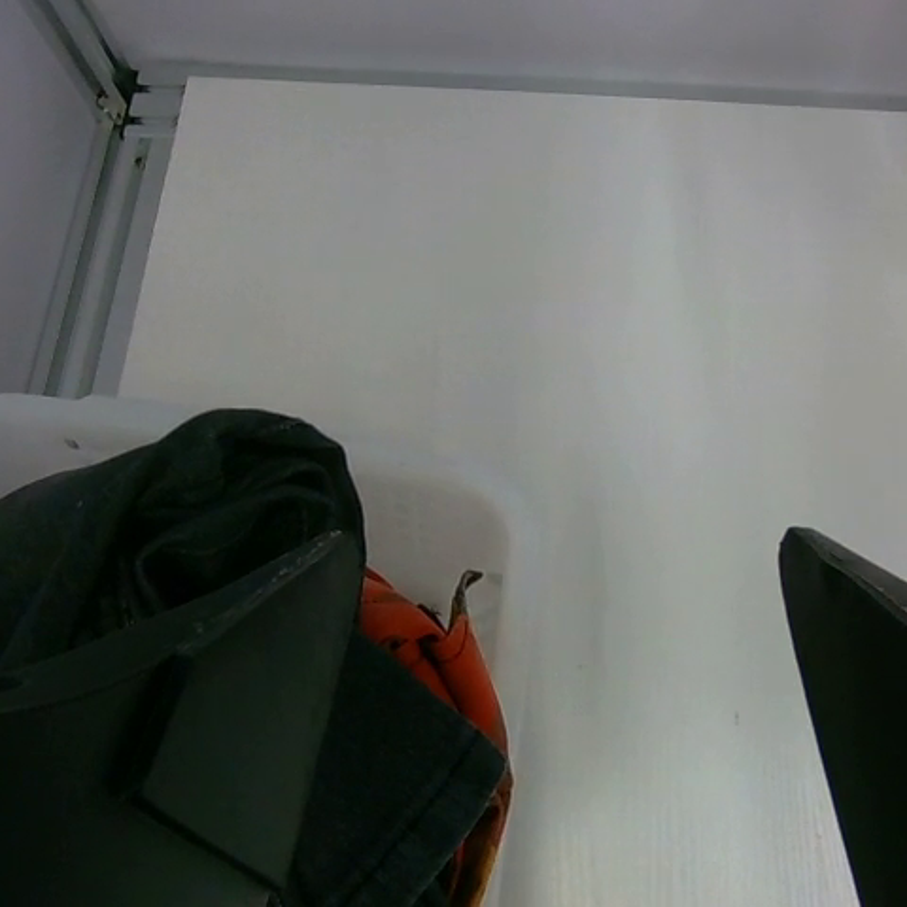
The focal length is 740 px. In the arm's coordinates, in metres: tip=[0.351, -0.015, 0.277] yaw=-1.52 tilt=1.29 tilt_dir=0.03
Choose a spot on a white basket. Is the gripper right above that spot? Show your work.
White basket: pixel (444, 520)
Where the gripper would land: (533, 692)
Gap right in the image ≈ -0.042 m
Gap up in the image ≈ 0.062 m
Image right, in the arm's axes = (cos(yaw), sin(yaw)) = (cos(-1.52), sin(-1.52)) = (0.051, -0.999)
Image up, in the arm's axes = (-sin(yaw), cos(yaw)) = (0.999, 0.051)
Move = gap right × image right + gap up × image up = -0.042 × (0.051, -0.999) + 0.062 × (0.999, 0.051) = (0.060, 0.045) m
Target = tip + move = (0.351, -0.015) + (0.060, 0.045) = (0.411, 0.030) m
Length of the move = √(0.060² + 0.045²) = 0.075 m
Lined up (within 0.02 m)? 0.075 ≥ 0.02, so no
